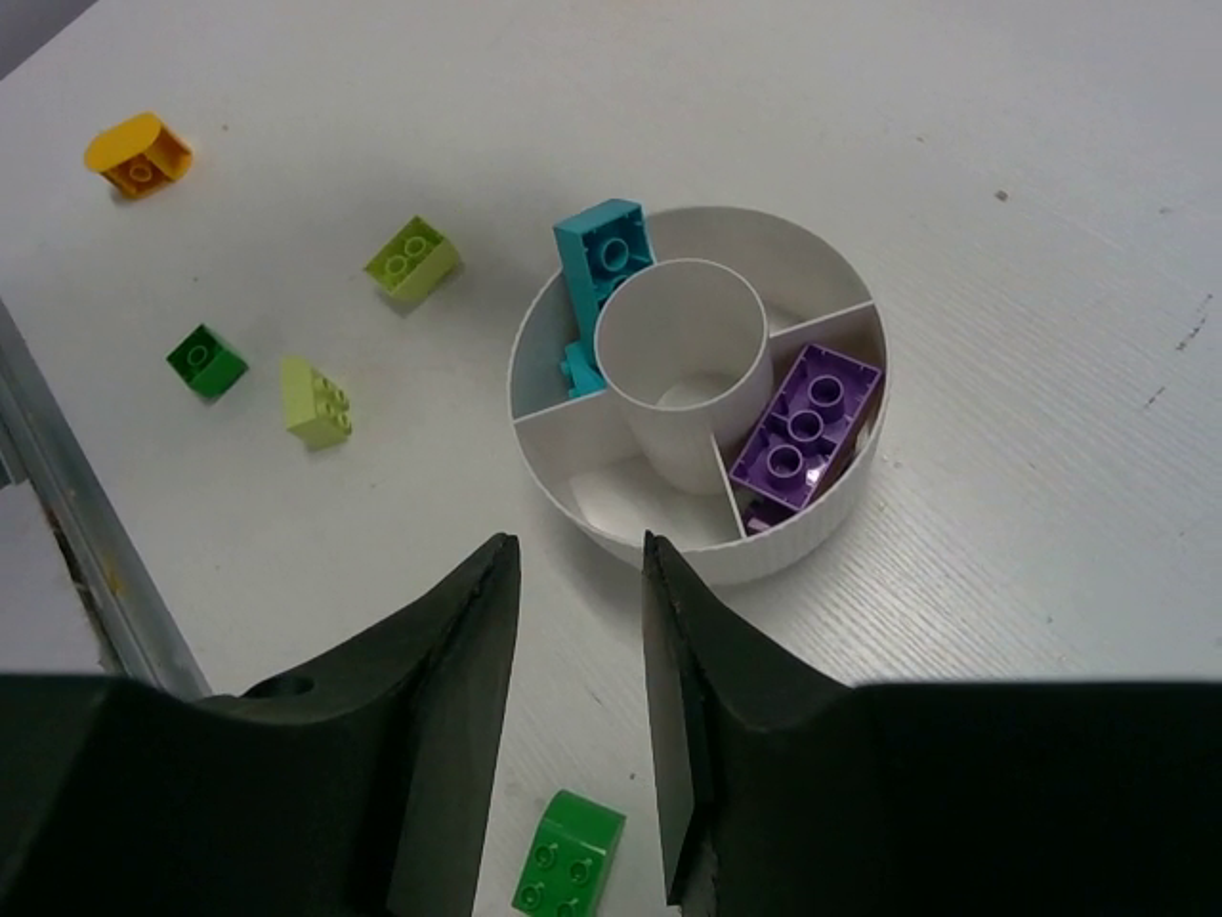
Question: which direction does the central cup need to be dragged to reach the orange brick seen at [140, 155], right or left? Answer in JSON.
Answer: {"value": "left"}

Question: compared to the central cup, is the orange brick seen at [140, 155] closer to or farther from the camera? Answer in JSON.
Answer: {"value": "farther"}

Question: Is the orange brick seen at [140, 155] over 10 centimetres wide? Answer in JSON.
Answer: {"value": false}

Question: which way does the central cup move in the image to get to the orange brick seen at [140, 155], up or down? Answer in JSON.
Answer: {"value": "up"}

